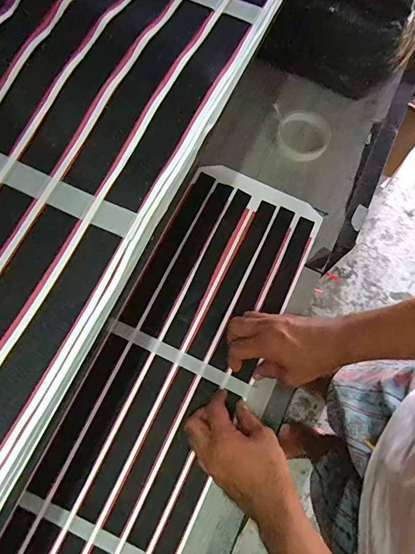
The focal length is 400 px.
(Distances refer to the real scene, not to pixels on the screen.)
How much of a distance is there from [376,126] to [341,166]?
108 mm

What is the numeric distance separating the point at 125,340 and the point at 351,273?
3.573 ft

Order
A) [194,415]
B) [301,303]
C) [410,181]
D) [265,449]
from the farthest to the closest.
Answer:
[410,181]
[301,303]
[194,415]
[265,449]

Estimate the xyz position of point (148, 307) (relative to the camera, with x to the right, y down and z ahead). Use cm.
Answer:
(-8.3, 4.3, 56.1)

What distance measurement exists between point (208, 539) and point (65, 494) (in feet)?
0.621

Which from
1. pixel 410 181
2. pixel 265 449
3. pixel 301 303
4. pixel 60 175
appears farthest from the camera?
pixel 410 181

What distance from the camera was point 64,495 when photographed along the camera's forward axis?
502 mm

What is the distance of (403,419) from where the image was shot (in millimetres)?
472

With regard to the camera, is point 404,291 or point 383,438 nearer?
point 383,438

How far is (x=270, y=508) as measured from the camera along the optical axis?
0.406m

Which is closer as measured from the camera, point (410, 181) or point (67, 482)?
point (67, 482)

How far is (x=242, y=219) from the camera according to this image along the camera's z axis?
615mm

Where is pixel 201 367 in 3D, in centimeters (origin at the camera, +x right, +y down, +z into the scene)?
(-0.8, 12.4, 54.7)

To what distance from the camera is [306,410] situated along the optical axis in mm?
1285

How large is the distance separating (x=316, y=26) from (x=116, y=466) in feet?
2.285

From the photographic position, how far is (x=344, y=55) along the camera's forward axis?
2.055ft

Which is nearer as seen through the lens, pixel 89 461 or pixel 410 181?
pixel 89 461

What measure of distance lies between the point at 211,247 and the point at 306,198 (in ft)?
0.563

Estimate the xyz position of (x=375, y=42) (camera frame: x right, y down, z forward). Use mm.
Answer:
(247, -343, 586)

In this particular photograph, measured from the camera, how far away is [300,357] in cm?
46.4

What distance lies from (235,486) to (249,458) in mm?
35

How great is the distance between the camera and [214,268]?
59.6 cm

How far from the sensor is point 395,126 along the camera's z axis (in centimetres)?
69.1
